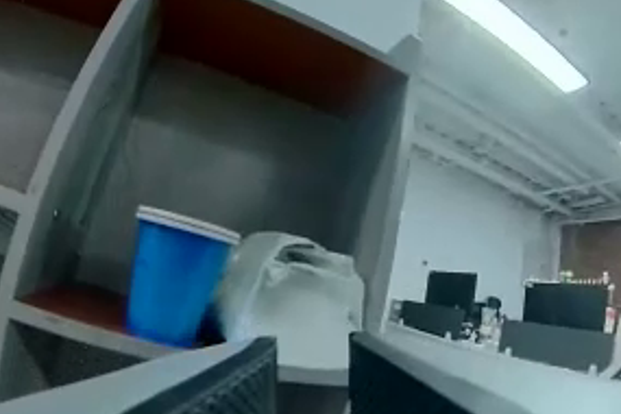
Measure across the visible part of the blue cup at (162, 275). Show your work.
Physical span: about 5.5 cm
Edges: (134, 267), (213, 292)
Apparent span = sqrt((213 - 134)^2 + (292 - 267)^2) = 83 px
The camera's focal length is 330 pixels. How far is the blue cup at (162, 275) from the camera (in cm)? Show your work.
Depth = focal length * physical span / apparent span = 330 * 5.5 / 83 = 21.9 cm
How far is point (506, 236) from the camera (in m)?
4.09
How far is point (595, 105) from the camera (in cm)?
234.0
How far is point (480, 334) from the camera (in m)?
2.33
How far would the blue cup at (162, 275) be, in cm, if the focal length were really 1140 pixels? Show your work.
Depth = focal length * physical span / apparent span = 1140 * 5.5 / 83 = 75.5 cm
